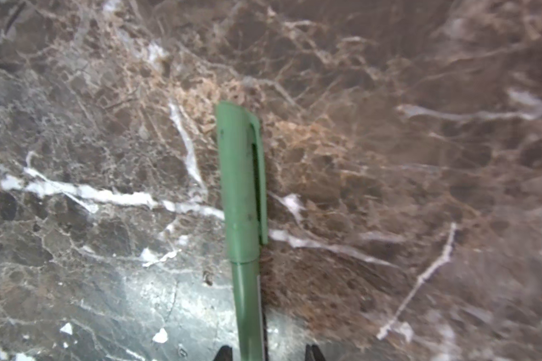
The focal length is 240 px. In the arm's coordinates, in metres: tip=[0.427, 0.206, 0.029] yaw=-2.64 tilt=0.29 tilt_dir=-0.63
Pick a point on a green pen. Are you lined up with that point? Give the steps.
Green pen: pixel (252, 321)
Going straight down, the gripper lands at: (267, 321)
Offset right in the image ≈ -0.006 m
Offset up in the image ≈ 0.002 m
Image right, in the arm's axes = (cos(yaw), sin(yaw)) = (cos(-2.64), sin(-2.64)) = (-0.877, -0.481)
Image up, in the arm's axes = (-sin(yaw), cos(yaw)) = (0.481, -0.877)
Move = offset right · image right + offset up · image up = -0.006 · (-0.877, -0.481) + 0.002 · (0.481, -0.877) = (0.006, 0.001) m
Target = tip + move = (0.427, 0.206) + (0.006, 0.001) = (0.433, 0.207) m
Length of the move = √(0.006² + 0.001²) = 0.006 m
Lined up (within 0.02 m)? 0.006 < 0.02, so yes
